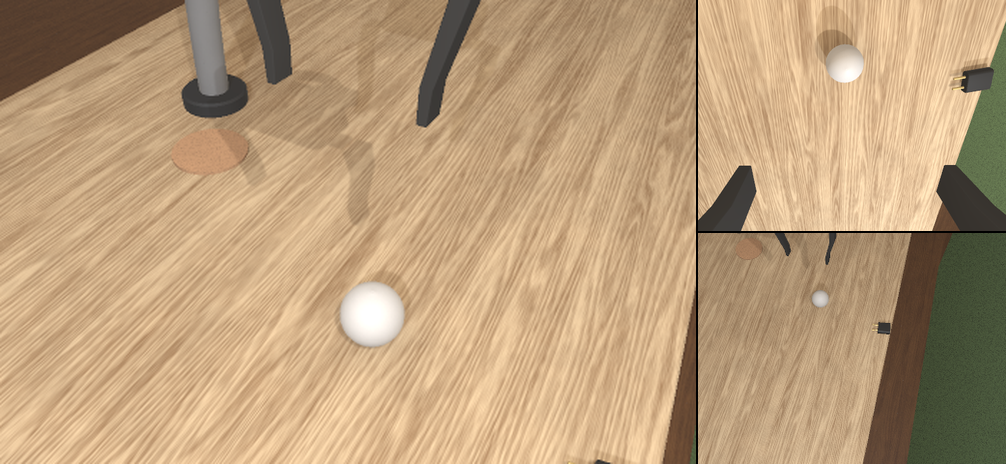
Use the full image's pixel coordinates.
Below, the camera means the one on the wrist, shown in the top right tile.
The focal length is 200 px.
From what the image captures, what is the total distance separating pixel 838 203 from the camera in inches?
20.08

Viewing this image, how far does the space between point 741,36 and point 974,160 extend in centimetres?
87.2

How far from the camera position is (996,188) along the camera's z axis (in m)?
0.735

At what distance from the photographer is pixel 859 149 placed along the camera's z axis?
0.424 m

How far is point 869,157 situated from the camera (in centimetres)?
43.9

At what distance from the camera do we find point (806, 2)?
0.264 m

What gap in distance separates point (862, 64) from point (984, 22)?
200 mm

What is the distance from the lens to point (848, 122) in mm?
384

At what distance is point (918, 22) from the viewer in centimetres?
30.3

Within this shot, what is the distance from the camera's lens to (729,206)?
0.083 m

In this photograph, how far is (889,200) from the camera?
1.714ft

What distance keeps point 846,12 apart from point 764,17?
122 mm

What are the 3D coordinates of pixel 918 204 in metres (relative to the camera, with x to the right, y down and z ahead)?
(0.162, 0.221, 0.544)

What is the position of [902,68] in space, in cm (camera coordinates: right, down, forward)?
(8.3, -7.9, 34.0)

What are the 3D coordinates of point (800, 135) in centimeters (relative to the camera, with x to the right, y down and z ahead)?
(-10.3, 3.8, 38.5)
